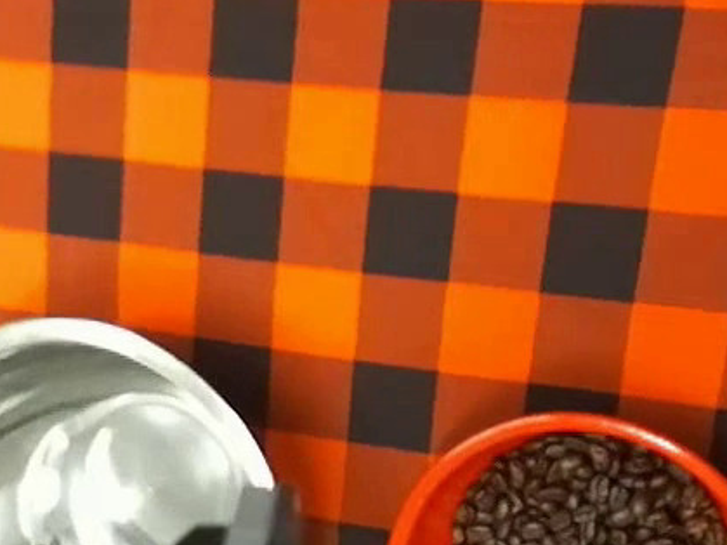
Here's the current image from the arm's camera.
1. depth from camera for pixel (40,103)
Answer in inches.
25.2 inches
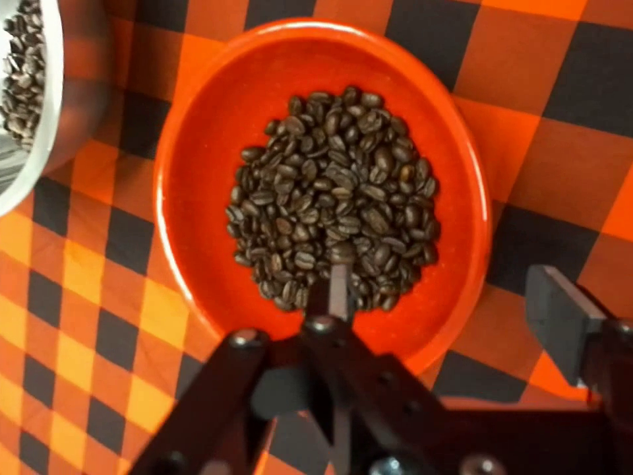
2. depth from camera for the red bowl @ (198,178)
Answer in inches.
10.6 inches
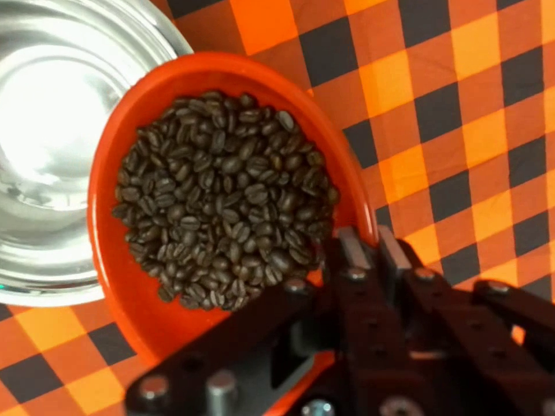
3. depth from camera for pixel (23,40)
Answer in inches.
10.3 inches
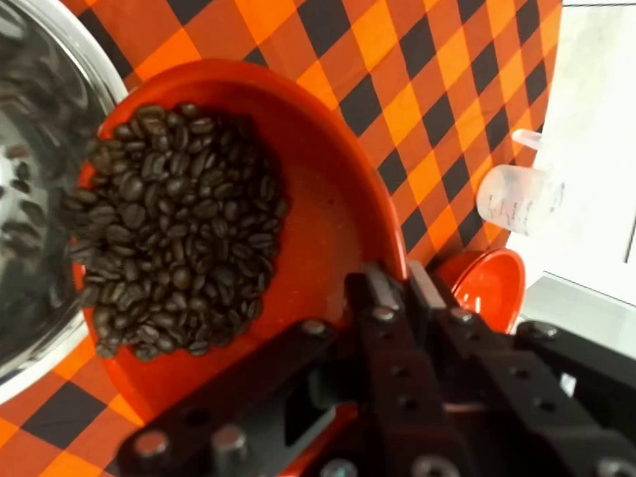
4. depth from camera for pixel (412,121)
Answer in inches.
18.3 inches
